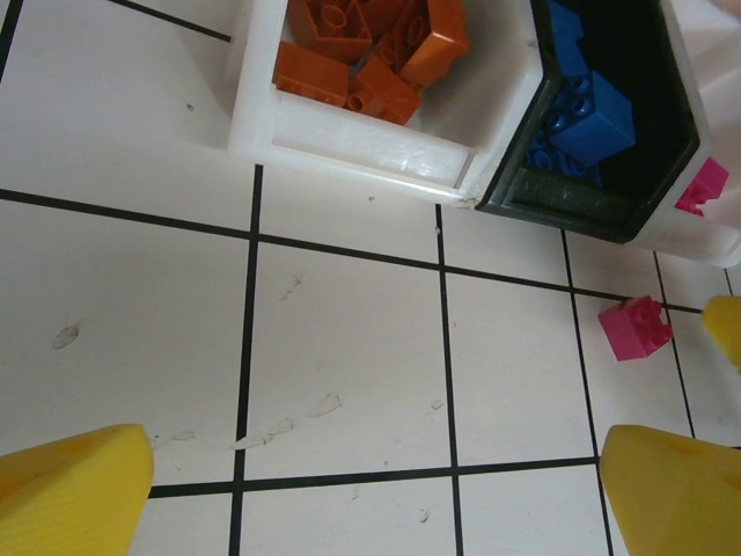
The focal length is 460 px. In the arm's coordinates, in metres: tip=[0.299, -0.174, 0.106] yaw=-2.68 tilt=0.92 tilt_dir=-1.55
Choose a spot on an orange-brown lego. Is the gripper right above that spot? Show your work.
Orange-brown lego: at (330, 28)
Going straight down, the gripper lands at: (248, 445)
Offset right in the picture ≈ 0.013 m
Offset up in the picture ≈ 0.188 m
Picture right, in the arm's axes = (cos(yaw), sin(yaw)) = (cos(-2.68), sin(-2.68)) = (-0.895, -0.445)
Picture up, in the arm's axes = (-sin(yaw), cos(yaw)) = (0.445, -0.895)
Move = offset right × picture right + offset up × picture up = 0.013 × (-0.895, -0.445) + 0.188 × (0.445, -0.895) = (0.072, -0.174) m
Goal = tip + move = (0.299, -0.174) + (0.072, -0.174) = (0.371, -0.348) m
Length of the move = √(0.072² + (-0.174)²) = 0.188 m
Lined up (within 0.02 m)? 0.188 ≥ 0.02, so no
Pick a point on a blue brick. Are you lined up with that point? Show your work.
Blue brick: at (591, 118)
Going straight down, the gripper lands at: (248, 445)
Offset right in the picture ≈ 0.156 m
Offset up in the picture ≈ 0.169 m
Picture right, in the arm's axes = (cos(yaw), sin(yaw)) = (cos(-2.68), sin(-2.68)) = (-0.895, -0.445)
Picture up, in the arm's axes = (-sin(yaw), cos(yaw)) = (0.445, -0.895)
Move = offset right × picture right + offset up × picture up = 0.156 × (-0.895, -0.445) + 0.169 × (0.445, -0.895) = (-0.064, -0.221) m
Goal = tip + move = (0.299, -0.174) + (-0.064, -0.221) = (0.235, -0.395) m
Length of the move = √((-0.064)² + (-0.221)²) = 0.230 m
Lined up (within 0.02 m)? 0.230 ≥ 0.02, so no
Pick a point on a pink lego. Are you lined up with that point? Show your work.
Pink lego: at (637, 333)
Going straight down, the gripper lands at: (248, 445)
Offset right in the picture ≈ 0.224 m
Offset up in the picture ≈ 0.065 m
Picture right, in the arm's axes = (cos(yaw), sin(yaw)) = (cos(-2.68), sin(-2.68)) = (-0.895, -0.445)
Picture up, in the arm's axes = (-sin(yaw), cos(yaw)) = (0.445, -0.895)
Move = offset right × picture right + offset up × picture up = 0.224 × (-0.895, -0.445) + 0.065 × (0.445, -0.895) = (-0.172, -0.158) m
Goal = tip + move = (0.299, -0.174) + (-0.172, -0.158) = (0.127, -0.332) m
Length of the move = √((-0.172)² + (-0.158)²) = 0.234 m
Lined up (within 0.02 m)? 0.234 ≥ 0.02, so no
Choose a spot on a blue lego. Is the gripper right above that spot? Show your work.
Blue lego: at (564, 22)
Going straight down, the gripper lands at: (248, 445)
Offset right in the picture ≈ 0.176 m
Offset up in the picture ≈ 0.268 m
Picture right, in the arm's axes = (cos(yaw), sin(yaw)) = (cos(-2.68), sin(-2.68)) = (-0.895, -0.445)
Picture up, in the arm's axes = (-sin(yaw), cos(yaw)) = (0.445, -0.895)
Move = offset right × picture right + offset up × picture up = 0.176 × (-0.895, -0.445) + 0.268 × (0.445, -0.895) = (-0.038, -0.318) m
Goal = tip + move = (0.299, -0.174) + (-0.038, -0.318) = (0.261, -0.492) m
Length of the move = √((-0.038)² + (-0.318)²) = 0.320 m
Lined up (within 0.02 m)? 0.320 ≥ 0.02, so no
